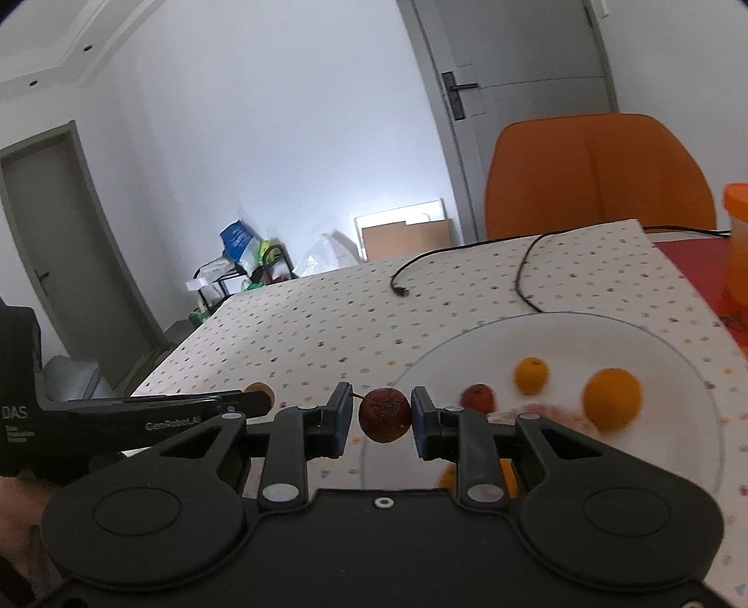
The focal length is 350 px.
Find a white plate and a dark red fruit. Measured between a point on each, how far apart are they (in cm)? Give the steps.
White plate: at (668, 433), depth ~ 14.2 cm
Dark red fruit: at (385, 408), depth ~ 12.5 cm
Difference in the image plane ~ 16.7 cm
Depth difference = 14.2 - 12.5 = 1.7 cm
Straight-line distance = sqrt(difference in the image plane**2 + depth difference**2) = sqrt(16.7**2 + 1.7**2) = 16.8 cm
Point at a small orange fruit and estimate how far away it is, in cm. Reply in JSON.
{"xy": [611, 397], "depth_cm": 16.6}
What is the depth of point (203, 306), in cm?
207.3
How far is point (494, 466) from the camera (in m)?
0.066
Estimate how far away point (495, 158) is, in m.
0.583
